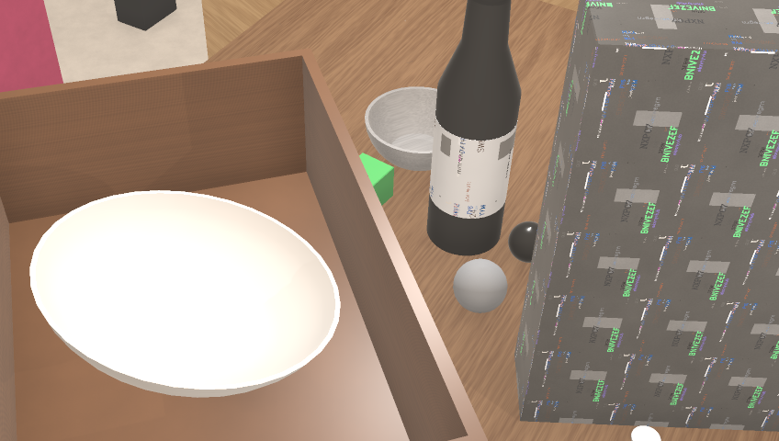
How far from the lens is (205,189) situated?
80.7cm

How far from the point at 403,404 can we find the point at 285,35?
489 mm

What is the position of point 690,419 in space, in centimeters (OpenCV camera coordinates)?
(19.9, 13.2, 64.1)

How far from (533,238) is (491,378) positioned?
0.12m

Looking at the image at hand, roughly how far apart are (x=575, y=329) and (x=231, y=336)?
211 millimetres

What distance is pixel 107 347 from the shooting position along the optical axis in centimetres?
56.2

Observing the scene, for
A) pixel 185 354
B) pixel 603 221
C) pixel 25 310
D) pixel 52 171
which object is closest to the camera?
pixel 603 221

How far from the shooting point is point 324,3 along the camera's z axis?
1.04 meters

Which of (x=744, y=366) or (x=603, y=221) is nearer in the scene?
(x=603, y=221)

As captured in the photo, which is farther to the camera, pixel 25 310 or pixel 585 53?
pixel 25 310

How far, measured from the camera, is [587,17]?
47.4cm

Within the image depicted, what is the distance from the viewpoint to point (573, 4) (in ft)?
5.05

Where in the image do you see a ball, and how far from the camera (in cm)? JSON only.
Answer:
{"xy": [523, 241], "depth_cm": 73.8}

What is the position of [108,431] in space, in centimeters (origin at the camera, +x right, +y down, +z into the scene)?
(-18.2, 13.7, 63.0)

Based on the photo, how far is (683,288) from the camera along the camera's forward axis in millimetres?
557

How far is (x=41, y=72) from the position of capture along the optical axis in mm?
2060

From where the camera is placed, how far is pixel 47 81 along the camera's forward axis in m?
2.08

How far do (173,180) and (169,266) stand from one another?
0.17 m
